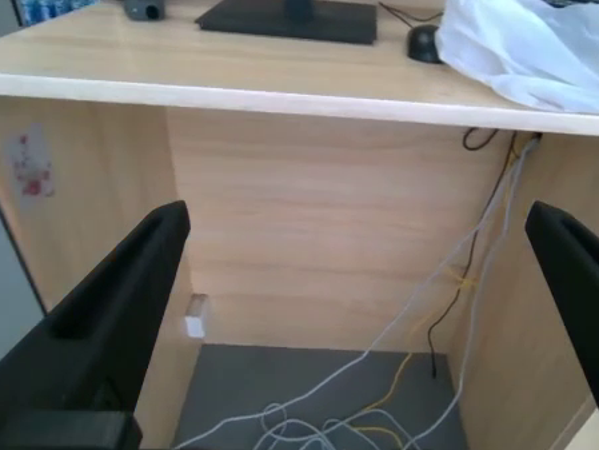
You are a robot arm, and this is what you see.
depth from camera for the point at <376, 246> Its depth is about 104.4 cm.
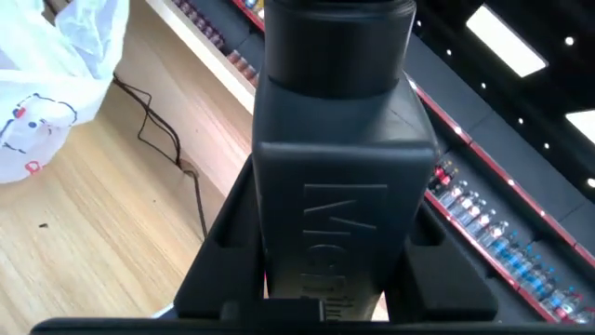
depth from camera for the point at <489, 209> Its depth is about 185.2 cm.
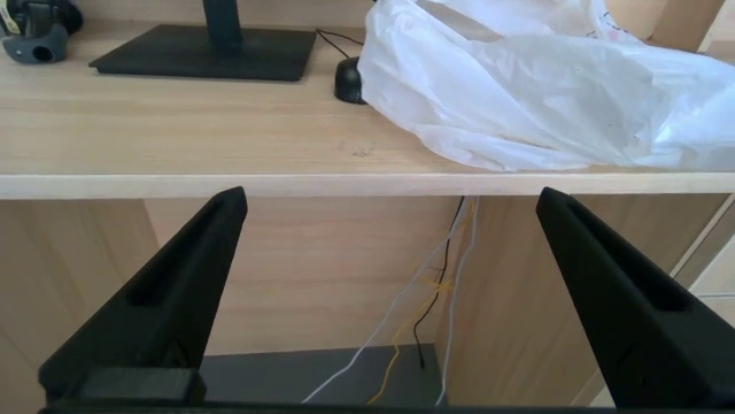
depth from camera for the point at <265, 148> Its depth is about 29.5 cm.
